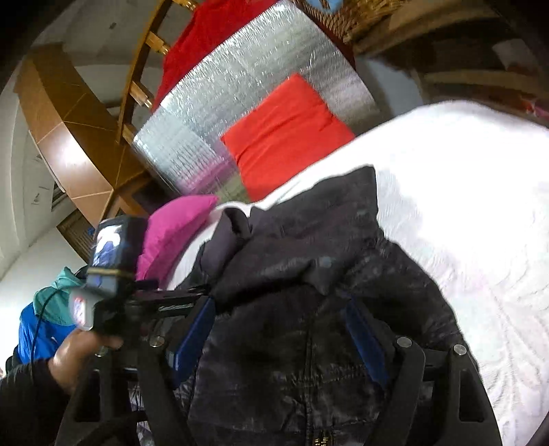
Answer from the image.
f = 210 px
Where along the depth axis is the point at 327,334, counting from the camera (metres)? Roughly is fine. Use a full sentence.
The camera sees the point at 327,334 at a depth of 0.14 m.

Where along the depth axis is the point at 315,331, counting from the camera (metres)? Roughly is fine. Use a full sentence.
The camera sees the point at 315,331 at a depth of 0.15 m.

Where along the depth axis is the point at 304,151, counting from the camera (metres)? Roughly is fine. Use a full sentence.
The camera sees the point at 304,151 at a depth of 0.58 m.

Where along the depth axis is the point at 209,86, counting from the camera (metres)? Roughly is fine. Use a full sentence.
The camera sees the point at 209,86 at a depth of 0.64 m.

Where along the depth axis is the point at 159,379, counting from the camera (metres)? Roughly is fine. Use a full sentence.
The camera sees the point at 159,379 at a depth of 0.05 m.

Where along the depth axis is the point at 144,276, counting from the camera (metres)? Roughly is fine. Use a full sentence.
The camera sees the point at 144,276 at a depth of 0.46 m.

